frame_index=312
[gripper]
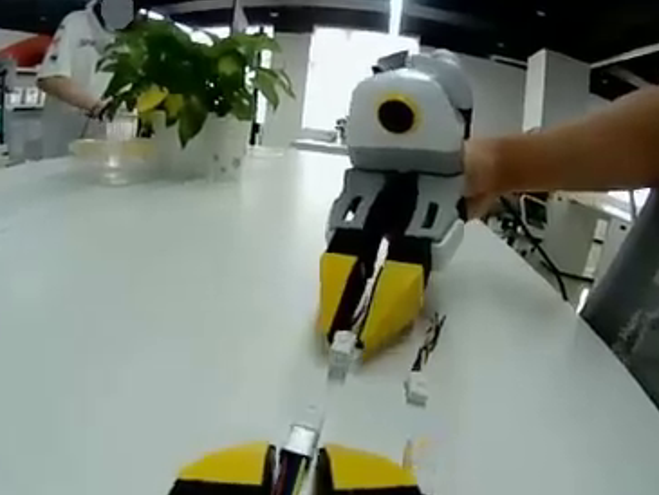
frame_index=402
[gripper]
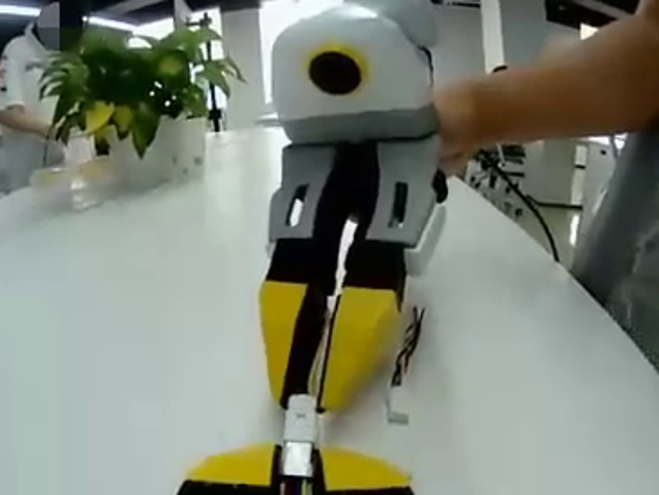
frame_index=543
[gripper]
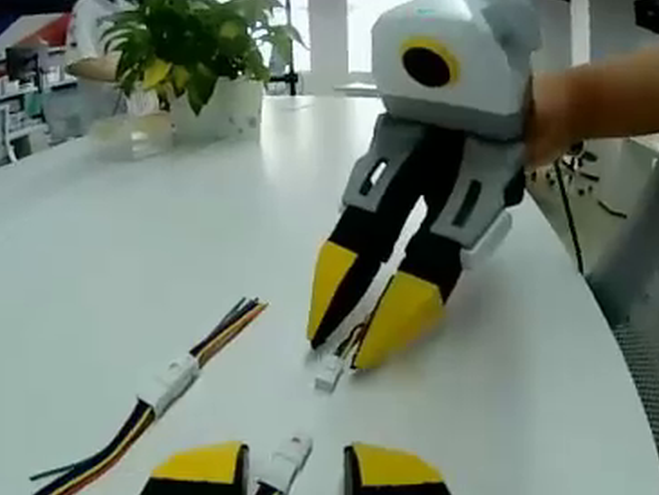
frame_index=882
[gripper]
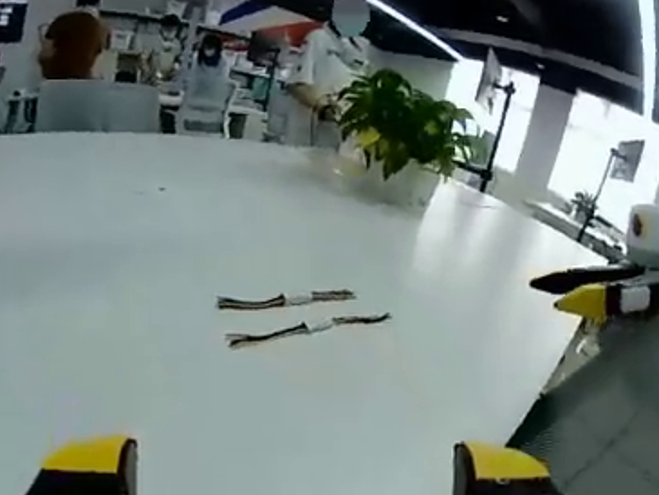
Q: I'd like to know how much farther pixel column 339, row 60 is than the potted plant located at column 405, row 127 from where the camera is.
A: 32 inches.
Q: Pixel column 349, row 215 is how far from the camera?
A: 29 inches.
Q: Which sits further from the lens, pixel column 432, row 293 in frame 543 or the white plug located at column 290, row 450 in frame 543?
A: Pixel column 432, row 293 in frame 543.
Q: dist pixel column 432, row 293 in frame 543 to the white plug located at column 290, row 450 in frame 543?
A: 3 inches.
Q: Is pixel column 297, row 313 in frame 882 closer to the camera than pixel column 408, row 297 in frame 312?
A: No.
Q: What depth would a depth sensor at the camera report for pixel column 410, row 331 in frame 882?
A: 15 inches.
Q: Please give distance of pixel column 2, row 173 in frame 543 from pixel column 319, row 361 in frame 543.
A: 37 inches.
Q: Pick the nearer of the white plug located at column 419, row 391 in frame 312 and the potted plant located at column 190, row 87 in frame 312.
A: The white plug.
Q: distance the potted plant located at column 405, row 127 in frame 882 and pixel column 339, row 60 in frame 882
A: 40 inches.
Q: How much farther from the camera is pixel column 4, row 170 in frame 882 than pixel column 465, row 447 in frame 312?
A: 15 inches.
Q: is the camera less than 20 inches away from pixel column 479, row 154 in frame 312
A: Yes.
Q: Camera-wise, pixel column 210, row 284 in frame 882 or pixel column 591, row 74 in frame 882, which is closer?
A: Pixel column 210, row 284 in frame 882.
